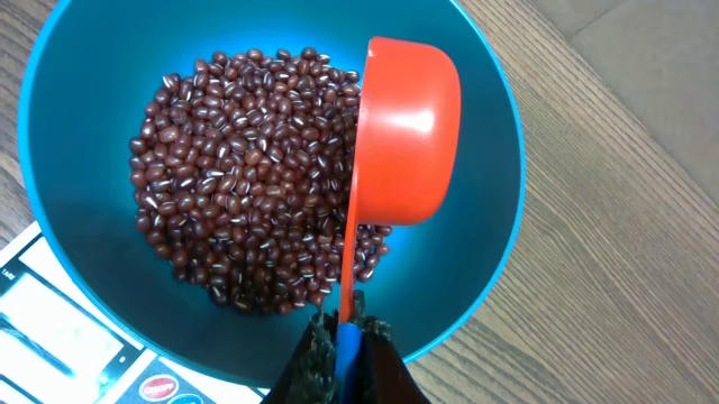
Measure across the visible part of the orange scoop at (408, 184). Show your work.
Real span ≈ 2.9 cm
Endpoints: (351, 178), (446, 189)
Apparent span = √((446 − 351)² + (189 − 178)²) = 96 px
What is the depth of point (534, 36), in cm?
31.8
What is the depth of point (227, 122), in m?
0.160
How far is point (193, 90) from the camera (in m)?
0.161
